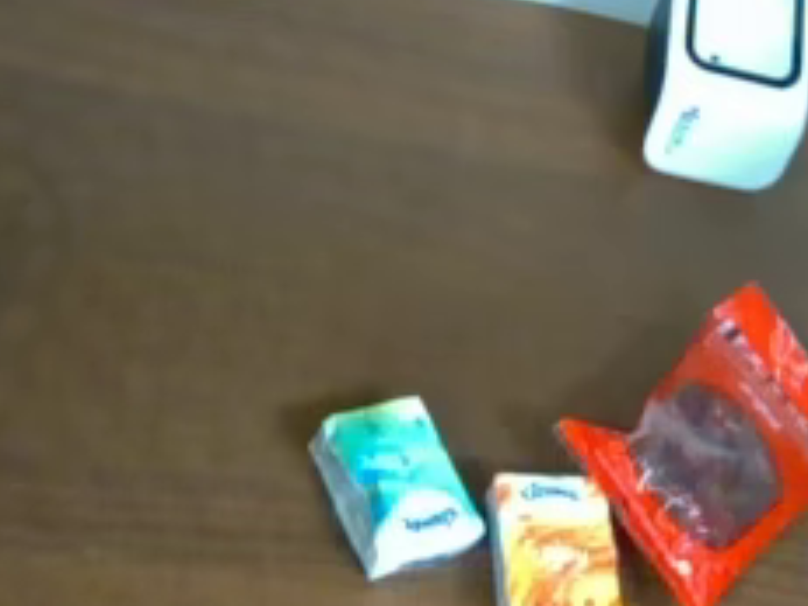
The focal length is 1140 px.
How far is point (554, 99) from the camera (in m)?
0.694
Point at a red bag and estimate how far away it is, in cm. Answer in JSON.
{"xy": [736, 453], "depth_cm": 55.3}
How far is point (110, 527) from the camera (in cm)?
48.4
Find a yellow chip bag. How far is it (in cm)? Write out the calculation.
Pixel: (557, 597)
Endpoints: (494, 562), (616, 553)
Apparent span = sqrt((616 - 494)**2 + (562 - 553)**2) = 122 px
Actual span ~ 5.5 cm
Depth = focal length * actual span / apparent span = 1140 * 5.5 / 122 = 51.4 cm
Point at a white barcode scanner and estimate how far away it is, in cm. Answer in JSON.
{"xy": [729, 26], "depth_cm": 65.7}
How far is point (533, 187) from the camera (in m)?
0.652
